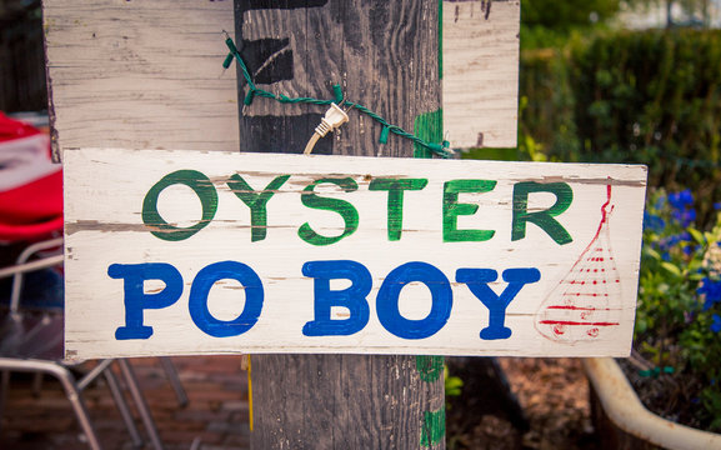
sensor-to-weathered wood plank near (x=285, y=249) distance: 72 centimetres.
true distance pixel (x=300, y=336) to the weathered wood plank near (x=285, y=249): 9 centimetres.
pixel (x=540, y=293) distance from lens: 74 centimetres.
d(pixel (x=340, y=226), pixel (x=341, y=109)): 12 centimetres.
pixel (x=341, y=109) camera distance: 71 centimetres.
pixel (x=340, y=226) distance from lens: 72 centimetres.
